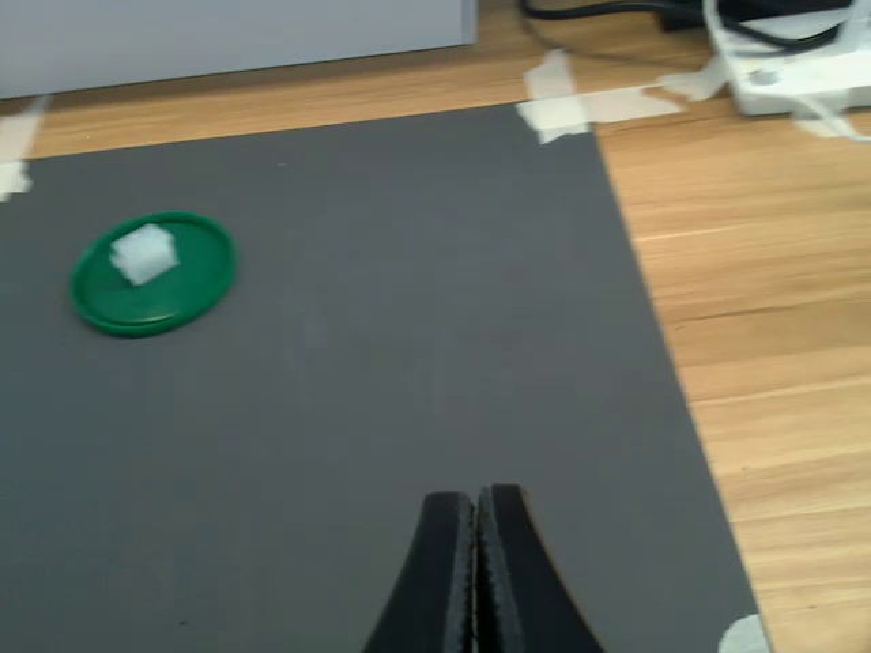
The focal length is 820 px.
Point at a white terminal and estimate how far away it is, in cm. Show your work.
Pixel: (142, 255)
Edges: (117, 269), (174, 238)
Span in pixels = √((174 - 117)² + (269 - 238)²) = 65 px
Physical span ≈ 3.5 cm
Depth = focal length × physical span / span in pixels = 820 × 3.5 / 65 = 44.2 cm
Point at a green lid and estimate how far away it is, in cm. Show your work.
Pixel: (191, 291)
Edges: (77, 312), (229, 236)
Span in pixels = √((229 - 77)² + (312 - 236)²) = 170 px
Physical span ≈ 8.9 cm
Depth = focal length × physical span / span in pixels = 820 × 8.9 / 170 = 42.9 cm
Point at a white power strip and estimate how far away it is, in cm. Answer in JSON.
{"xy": [802, 80], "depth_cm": 50.9}
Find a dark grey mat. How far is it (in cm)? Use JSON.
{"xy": [408, 340], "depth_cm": 42.1}
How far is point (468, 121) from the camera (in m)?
0.534
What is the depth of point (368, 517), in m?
0.359
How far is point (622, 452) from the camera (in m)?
0.373
